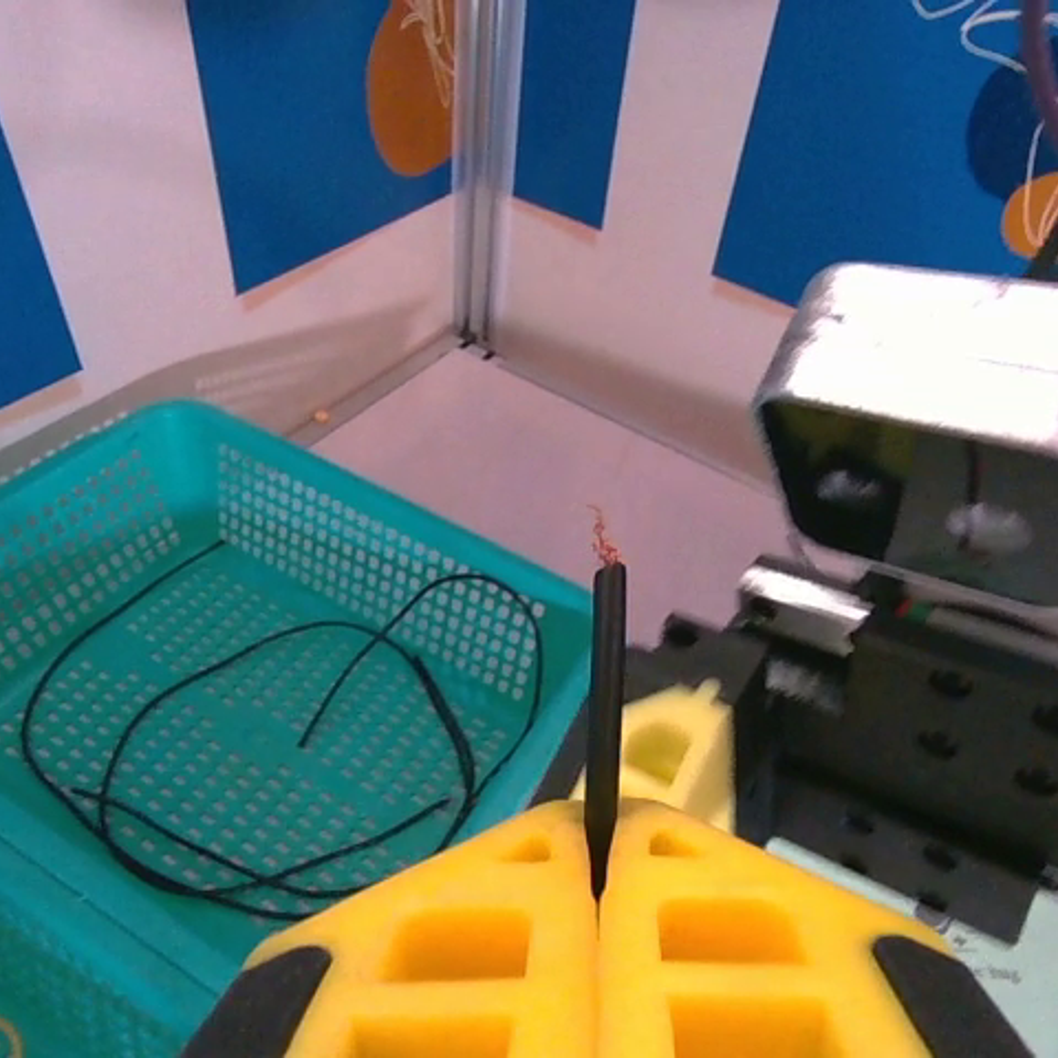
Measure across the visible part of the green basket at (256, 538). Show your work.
Real size: about 29.1 cm
Opposite edges: (28, 472), (314, 888)
Size in pixels = sqrt((314 - 28)^2 + (888 - 472)^2) = 505 px
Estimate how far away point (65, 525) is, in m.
0.524
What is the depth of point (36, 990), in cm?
37.9
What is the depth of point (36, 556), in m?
0.512
